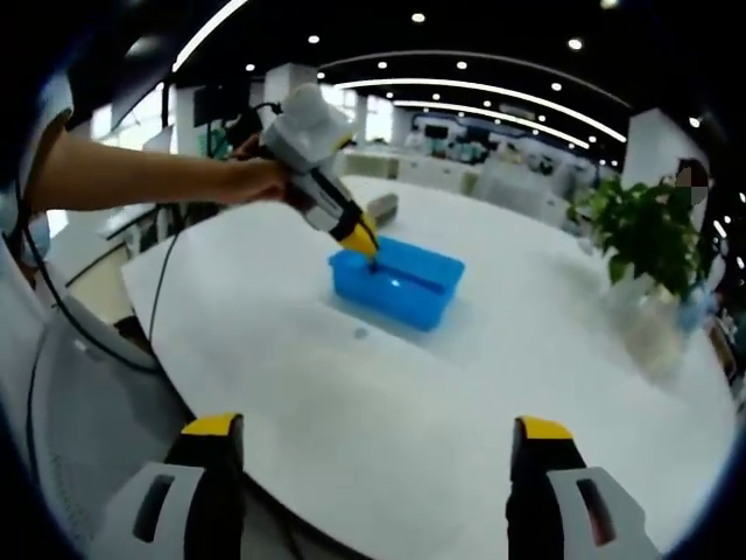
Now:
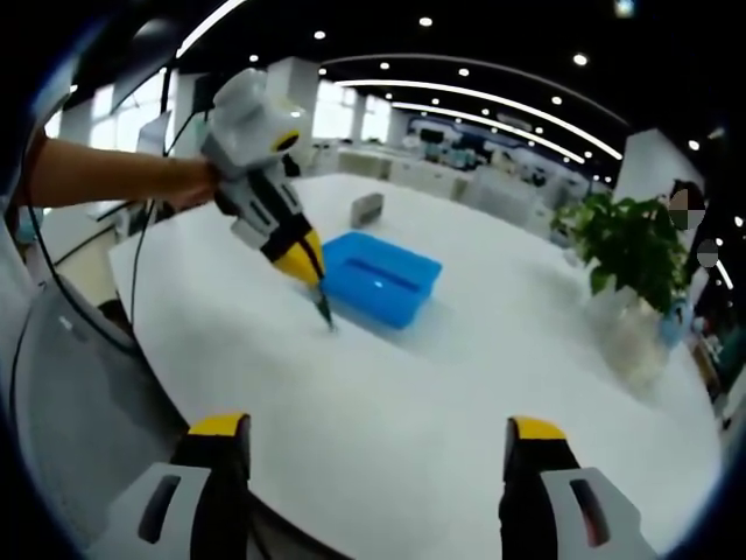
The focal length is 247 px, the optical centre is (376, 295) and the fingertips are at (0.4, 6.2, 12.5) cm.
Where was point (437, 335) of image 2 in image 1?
[463, 335]
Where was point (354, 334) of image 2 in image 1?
[378, 337]
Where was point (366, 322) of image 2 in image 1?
[391, 325]
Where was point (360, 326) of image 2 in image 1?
[384, 329]
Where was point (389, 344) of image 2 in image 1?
[413, 346]
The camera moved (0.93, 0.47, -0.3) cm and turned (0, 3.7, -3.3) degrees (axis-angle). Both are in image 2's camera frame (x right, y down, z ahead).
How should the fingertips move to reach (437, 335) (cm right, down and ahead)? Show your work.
Match in image 1: (463, 335)
Lens distortion: small
With the camera's turn undone = (463, 335) rotated by (0, -3.7, 3.3) degrees = (443, 339)
Parallax in x = 443 - 437 = 6 px, too small to triangulate
Depth by eye ~ 31.4 cm
Right of the camera ~ 8.0 cm
Down from the camera ~ 5.2 cm
Offset = (right, down, depth) - fingertips = (8.0, 5.2, 31.4) - (0.4, 6.2, 12.5) = (7.6, -1.0, 18.9) cm
If I closed now, would that point be between the fingertips? no
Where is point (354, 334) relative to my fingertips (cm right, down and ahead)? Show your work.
Match in image 1: (378, 337)
Lens distortion: small
With the camera's turn undone = (378, 337) rotated by (0, -3.7, 3.3) degrees = (360, 337)
Parallax in x = 360 - 354 = 6 px, too small to triangulate
Depth by eye ~ 29.5 cm
Right of the camera = (x - centre x) * depth / focal length = (354 - 376) * 29.5 / 247 = -2.6 cm
Down from the camera = (y - centre y) * depth / focal length = (334 - 295) * 29.5 / 247 = 4.7 cm
Offset = (right, down, depth) - fingertips = (-2.6, 4.7, 29.5) - (0.4, 6.2, 12.5) = (-3.0, -1.5, 17.0) cm
If I closed now, would that point be between the fingertips? no
